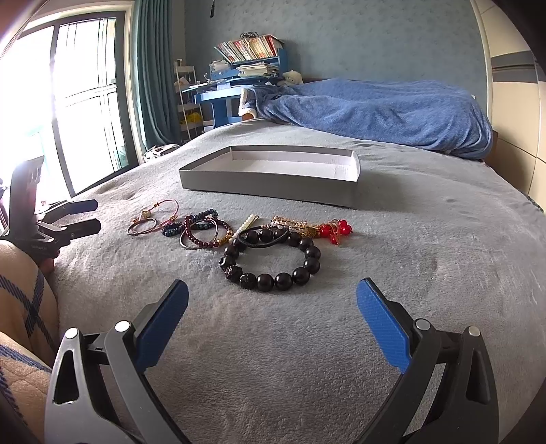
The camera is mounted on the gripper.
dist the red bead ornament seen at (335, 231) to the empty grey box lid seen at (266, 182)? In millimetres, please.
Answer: 124 millimetres
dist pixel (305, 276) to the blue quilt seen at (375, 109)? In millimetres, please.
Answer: 1000 millimetres
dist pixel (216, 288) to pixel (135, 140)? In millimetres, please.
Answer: 2267 millimetres
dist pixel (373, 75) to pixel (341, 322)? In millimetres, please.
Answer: 1885 millimetres
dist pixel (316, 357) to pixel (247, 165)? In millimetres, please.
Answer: 408 millimetres
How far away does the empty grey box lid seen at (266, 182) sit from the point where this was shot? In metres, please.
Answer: 0.288 metres
